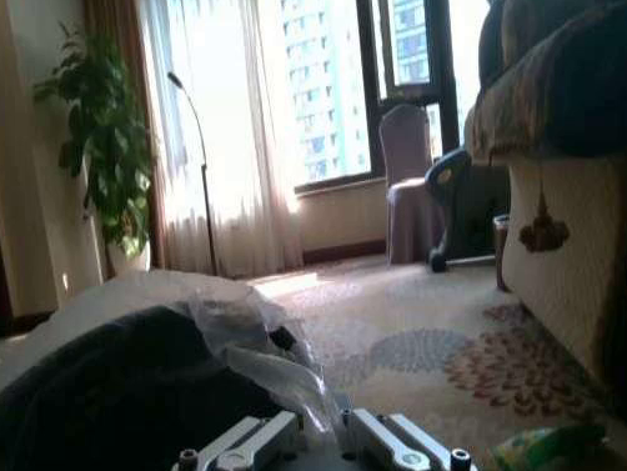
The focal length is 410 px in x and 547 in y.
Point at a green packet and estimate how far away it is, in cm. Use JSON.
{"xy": [525, 452], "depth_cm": 78.7}
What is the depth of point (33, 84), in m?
3.060
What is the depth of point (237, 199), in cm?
364.8
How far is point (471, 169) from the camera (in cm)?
244.3
